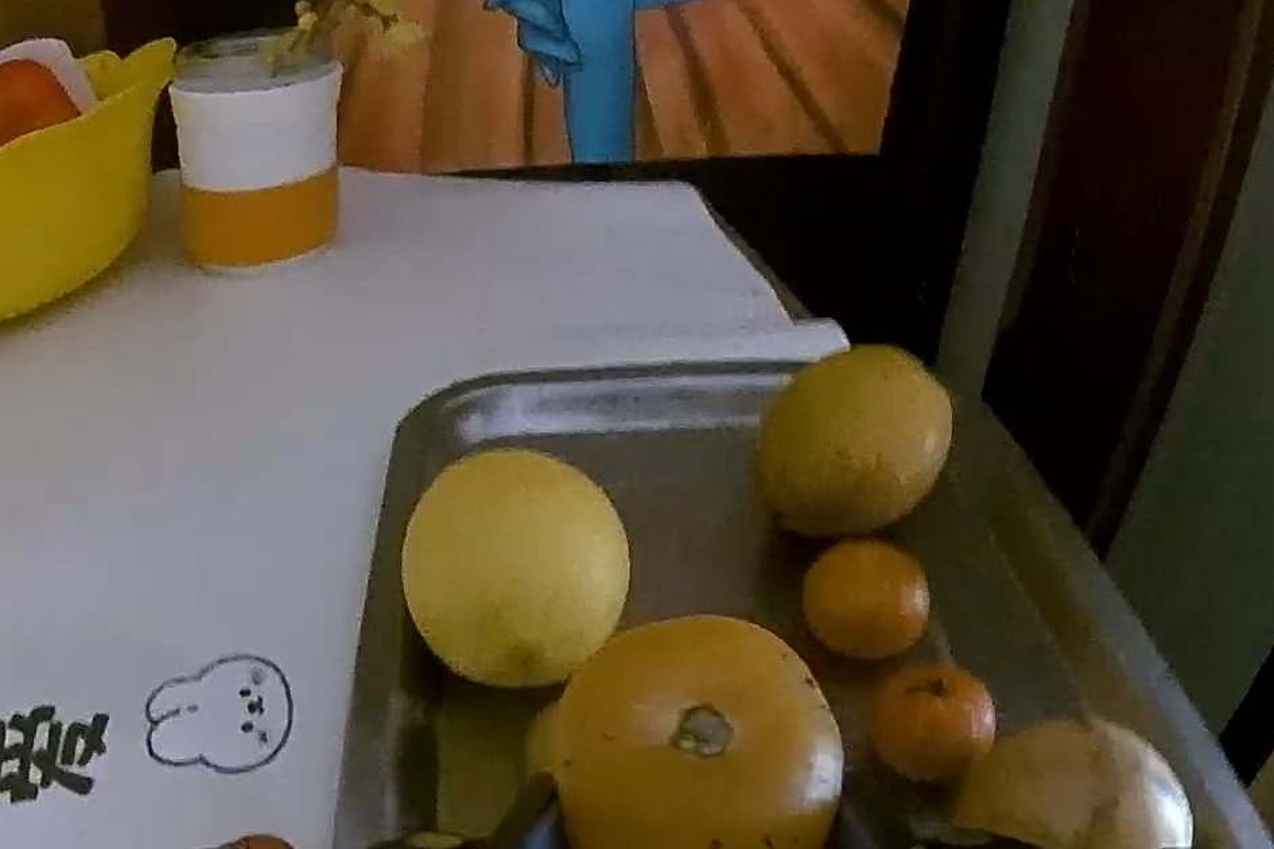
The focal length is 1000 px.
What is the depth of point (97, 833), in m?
0.196
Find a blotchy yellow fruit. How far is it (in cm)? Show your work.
Position in the image: (515, 553)
Opposite edges: (515, 450), (515, 688)
Apparent span = 688 - 450 = 238 px
Physical span ≈ 5.7 cm
Distance = focal length · physical span / apparent span = 1000 · 5.7 / 238 = 23.9 cm
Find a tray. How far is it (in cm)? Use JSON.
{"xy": [1024, 602], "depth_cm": 28.7}
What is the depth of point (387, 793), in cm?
20.6
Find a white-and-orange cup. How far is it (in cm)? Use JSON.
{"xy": [253, 128], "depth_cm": 38.5}
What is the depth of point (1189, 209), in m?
0.767
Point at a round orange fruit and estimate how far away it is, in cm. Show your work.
Position in the image: (866, 596)
Opposite edges: (803, 599), (929, 599)
Apparent span = 929 - 803 = 126 px
Physical span ≈ 3.3 cm
Distance = focal length · physical span / apparent span = 1000 · 3.3 / 126 = 26.2 cm
